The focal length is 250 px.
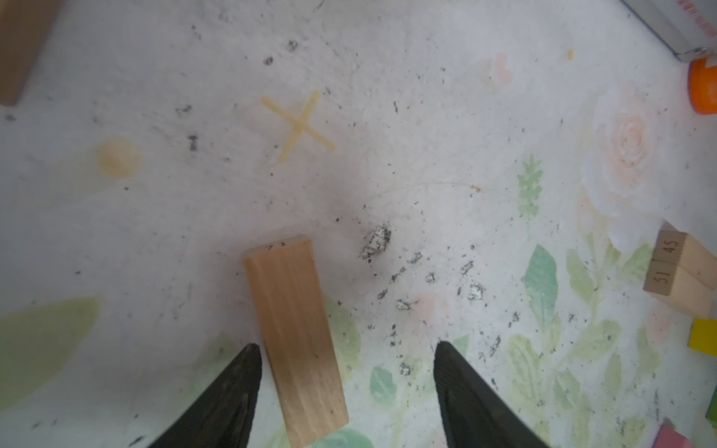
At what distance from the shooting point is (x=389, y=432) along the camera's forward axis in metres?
0.130

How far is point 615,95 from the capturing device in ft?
0.577

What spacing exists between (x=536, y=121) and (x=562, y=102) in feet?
0.086

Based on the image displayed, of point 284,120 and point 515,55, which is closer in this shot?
point 284,120

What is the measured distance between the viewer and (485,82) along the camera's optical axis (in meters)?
0.136

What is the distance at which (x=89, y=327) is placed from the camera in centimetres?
8.6

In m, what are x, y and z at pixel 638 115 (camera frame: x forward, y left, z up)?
(0.186, -0.214, 0.069)

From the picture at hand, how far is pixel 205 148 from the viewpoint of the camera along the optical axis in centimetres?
9.4

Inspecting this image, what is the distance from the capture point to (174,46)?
0.291 ft

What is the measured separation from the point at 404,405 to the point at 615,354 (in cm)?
18.9

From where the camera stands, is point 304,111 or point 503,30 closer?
point 304,111

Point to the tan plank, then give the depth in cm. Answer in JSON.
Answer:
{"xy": [294, 329], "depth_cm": 9.6}

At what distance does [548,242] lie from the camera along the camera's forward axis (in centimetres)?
16.2

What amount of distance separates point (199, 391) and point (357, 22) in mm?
157

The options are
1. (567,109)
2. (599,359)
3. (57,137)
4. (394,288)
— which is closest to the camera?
(57,137)

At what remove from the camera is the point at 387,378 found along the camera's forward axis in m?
0.127

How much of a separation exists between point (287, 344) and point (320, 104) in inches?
3.58

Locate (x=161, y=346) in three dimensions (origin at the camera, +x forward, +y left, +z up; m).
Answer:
(0.093, 0.069, -0.045)
